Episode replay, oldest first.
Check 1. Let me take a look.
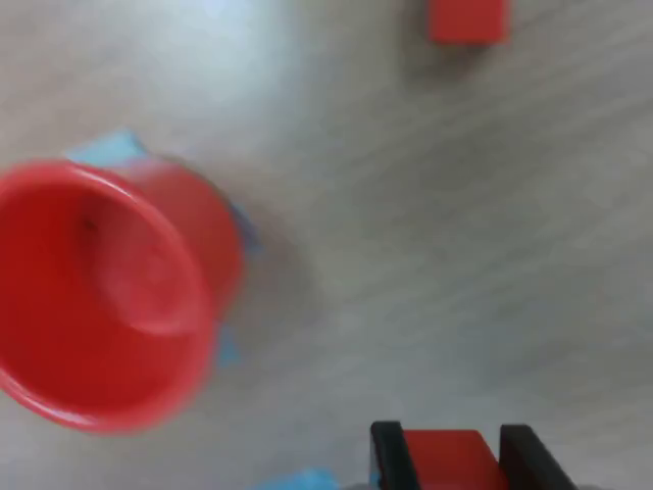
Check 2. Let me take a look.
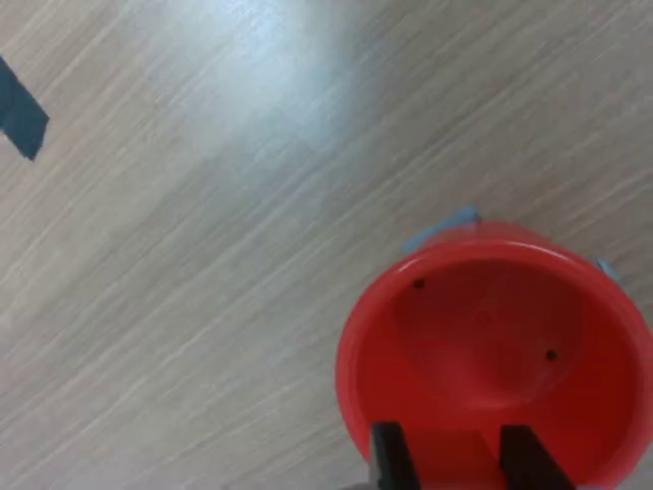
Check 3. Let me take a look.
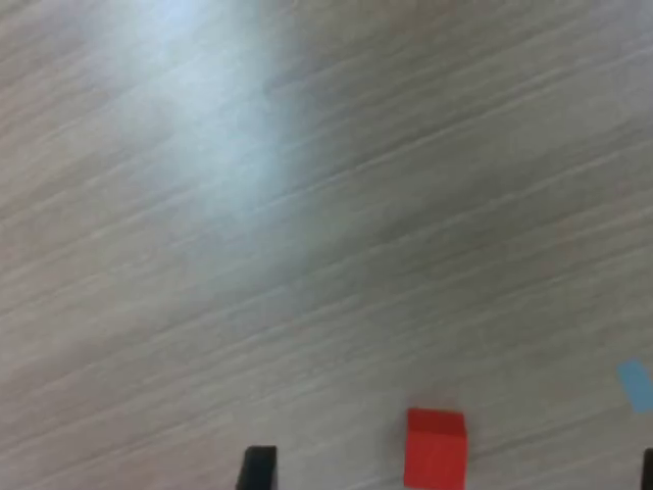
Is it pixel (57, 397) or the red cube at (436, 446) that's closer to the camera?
Looking at pixel (57, 397) and the red cube at (436, 446), what sits nearer the lens is the red cube at (436, 446).
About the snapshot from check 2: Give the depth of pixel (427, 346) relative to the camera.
Relative to the camera, pixel (427, 346) sits at a depth of 26.5 cm.
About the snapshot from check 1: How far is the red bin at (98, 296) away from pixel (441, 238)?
Straight-line distance, the red bin at (98, 296) to pixel (441, 238): 15.9 cm.
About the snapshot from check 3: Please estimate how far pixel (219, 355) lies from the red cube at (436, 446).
A straight line from pixel (219, 355) to the red cube at (436, 446) would be 10.9 cm long.
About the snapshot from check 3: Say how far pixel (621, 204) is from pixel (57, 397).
Pixel (621, 204) and pixel (57, 397) are 28.1 cm apart.
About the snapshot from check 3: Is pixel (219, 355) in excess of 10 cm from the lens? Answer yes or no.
Yes.
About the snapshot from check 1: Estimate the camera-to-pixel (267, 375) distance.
Pixel (267, 375) has a depth from the camera of 29.8 cm.
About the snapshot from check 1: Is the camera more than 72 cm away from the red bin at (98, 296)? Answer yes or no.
No.
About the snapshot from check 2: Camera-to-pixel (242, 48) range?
The range from the camera to pixel (242, 48) is 25.8 cm.
